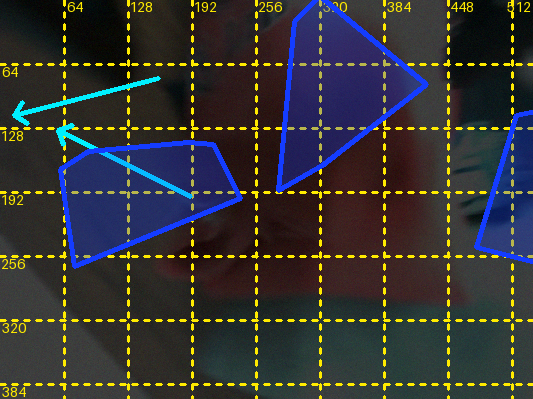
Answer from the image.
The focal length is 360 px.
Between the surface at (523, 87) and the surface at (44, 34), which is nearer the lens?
the surface at (44, 34)
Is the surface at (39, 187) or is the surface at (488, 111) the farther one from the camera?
the surface at (39, 187)
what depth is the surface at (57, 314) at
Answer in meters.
0.418 metres
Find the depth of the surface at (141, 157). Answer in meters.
0.371 metres
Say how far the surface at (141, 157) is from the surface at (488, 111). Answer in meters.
0.310 metres
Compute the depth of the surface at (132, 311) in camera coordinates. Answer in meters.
0.415 metres
